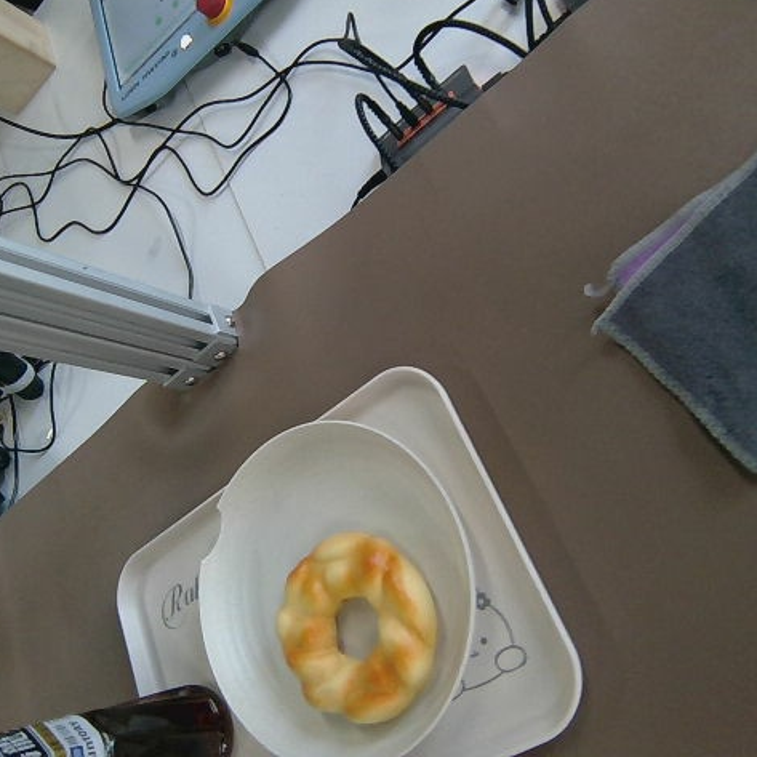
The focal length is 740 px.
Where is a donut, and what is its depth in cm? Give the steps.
Pixel: (349, 565)
Edge pixels: (356, 533), (356, 722)
Apparent size = 722 − 533 = 189 px
Real size ≈ 9.9 cm
Distance from the camera = focal length × real size / apparent size = 740 × 9.9 / 189 = 38.8 cm
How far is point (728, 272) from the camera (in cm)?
34.8
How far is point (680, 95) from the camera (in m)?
0.379
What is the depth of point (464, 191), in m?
0.439
